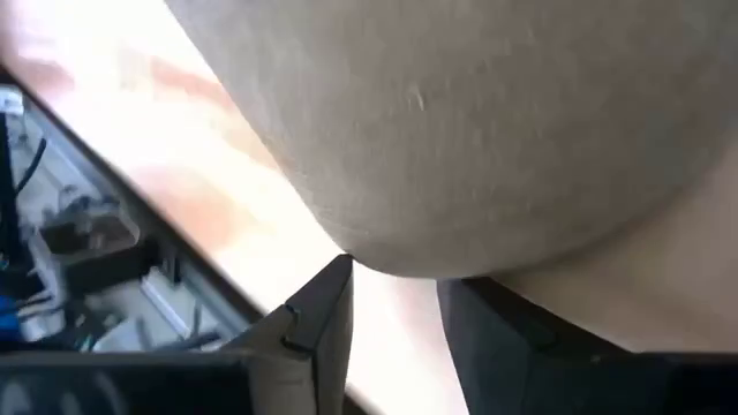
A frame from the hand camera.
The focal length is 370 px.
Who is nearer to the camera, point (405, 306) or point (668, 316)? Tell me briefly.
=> Going with point (668, 316).
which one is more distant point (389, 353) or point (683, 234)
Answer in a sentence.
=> The more distant is point (389, 353).
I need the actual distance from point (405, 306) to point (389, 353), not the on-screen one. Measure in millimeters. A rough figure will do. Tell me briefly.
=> Just about 24 millimeters.
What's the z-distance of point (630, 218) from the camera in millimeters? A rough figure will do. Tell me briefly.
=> Around 77 millimeters.
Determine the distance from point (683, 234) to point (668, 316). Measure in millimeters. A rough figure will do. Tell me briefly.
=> Best guess: 18 millimeters.
